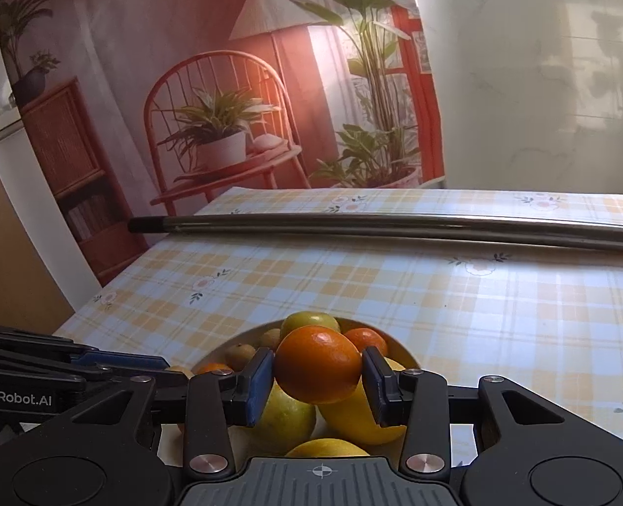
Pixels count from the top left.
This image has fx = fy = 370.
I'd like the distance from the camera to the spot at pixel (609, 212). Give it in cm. Estimated at 35.7 cm.
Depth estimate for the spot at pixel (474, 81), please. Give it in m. Roughly 1.186 m.
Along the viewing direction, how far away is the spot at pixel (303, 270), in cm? It's about 42.1 cm away.
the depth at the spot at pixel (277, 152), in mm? 1060 mm, roughly.
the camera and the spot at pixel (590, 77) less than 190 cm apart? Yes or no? Yes.
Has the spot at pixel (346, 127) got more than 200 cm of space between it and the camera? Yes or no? No.
